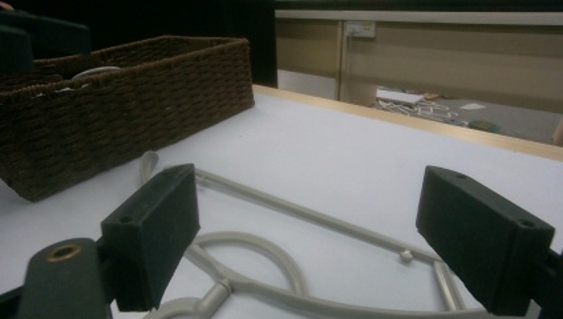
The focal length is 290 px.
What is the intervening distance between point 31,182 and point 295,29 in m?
1.85

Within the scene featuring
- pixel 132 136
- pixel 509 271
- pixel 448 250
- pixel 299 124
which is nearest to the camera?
pixel 509 271

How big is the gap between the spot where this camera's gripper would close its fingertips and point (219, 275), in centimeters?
16.3

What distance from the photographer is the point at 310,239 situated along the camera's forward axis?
10.50 inches

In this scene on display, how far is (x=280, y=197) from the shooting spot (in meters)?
0.32

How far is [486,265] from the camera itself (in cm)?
6.8

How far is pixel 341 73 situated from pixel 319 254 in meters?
1.72

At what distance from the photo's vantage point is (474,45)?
4.373 ft

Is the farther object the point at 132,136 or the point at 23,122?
the point at 132,136

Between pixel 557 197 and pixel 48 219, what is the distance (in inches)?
21.14

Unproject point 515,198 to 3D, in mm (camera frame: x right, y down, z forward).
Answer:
(243, 41, 296)

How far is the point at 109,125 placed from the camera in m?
0.37

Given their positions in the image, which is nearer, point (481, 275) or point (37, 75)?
point (481, 275)

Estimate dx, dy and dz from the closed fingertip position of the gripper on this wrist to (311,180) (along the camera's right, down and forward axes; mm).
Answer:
(28, 18, 235)

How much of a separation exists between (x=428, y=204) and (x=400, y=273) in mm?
166

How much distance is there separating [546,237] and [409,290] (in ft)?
0.59

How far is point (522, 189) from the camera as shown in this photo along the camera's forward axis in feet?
1.01

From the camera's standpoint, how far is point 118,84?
368 millimetres

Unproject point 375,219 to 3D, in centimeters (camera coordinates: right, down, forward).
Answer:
(9.2, 6.0, 28.3)

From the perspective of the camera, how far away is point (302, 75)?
2.07 m

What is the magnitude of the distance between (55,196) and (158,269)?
14.53 inches

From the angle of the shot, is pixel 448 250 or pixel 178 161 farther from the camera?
pixel 178 161

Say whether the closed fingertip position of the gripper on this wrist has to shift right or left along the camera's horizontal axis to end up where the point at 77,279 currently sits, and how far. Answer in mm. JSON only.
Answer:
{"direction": "left", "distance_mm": 46}

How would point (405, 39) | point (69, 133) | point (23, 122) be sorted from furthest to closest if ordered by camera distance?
point (405, 39), point (69, 133), point (23, 122)

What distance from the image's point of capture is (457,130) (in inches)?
18.76

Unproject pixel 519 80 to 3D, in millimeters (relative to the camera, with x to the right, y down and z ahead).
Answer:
(1070, -353, 1283)

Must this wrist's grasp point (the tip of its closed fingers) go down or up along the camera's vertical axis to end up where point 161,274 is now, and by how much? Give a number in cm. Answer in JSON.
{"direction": "down", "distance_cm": 2.3}
